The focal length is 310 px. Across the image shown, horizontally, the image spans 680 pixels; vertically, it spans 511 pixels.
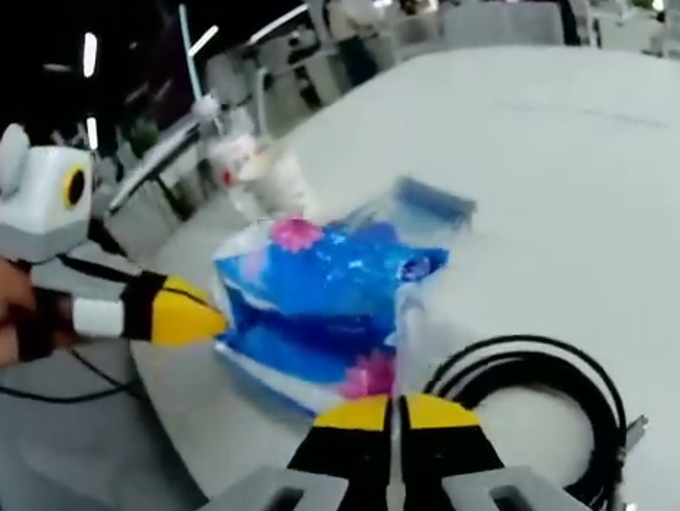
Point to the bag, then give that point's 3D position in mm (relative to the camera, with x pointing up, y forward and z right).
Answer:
[322,298], at (-21, 153, -9)

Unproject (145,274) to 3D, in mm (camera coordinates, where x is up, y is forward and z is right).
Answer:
(-12, 163, -123)

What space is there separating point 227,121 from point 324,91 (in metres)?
3.961

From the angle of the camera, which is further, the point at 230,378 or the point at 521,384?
the point at 230,378

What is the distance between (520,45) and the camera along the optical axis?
0.702 meters

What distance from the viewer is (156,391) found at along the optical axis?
0.254 m

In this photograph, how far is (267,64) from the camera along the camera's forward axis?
12.836ft

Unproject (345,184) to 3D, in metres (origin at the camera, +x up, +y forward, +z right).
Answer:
(0.088, 0.373, 0.006)

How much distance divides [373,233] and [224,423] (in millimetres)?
201

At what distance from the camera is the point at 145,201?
1427 millimetres

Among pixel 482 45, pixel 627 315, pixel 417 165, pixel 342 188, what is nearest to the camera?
pixel 627 315

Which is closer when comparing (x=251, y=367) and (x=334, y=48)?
(x=251, y=367)

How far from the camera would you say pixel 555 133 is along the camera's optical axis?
0.278m

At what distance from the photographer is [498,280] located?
186 millimetres

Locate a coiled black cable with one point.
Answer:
(546,389)

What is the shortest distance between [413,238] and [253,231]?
4.86 inches

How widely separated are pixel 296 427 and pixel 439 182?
25.7cm

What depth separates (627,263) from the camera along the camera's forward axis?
5.54 inches

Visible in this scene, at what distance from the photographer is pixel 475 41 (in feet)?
2.648
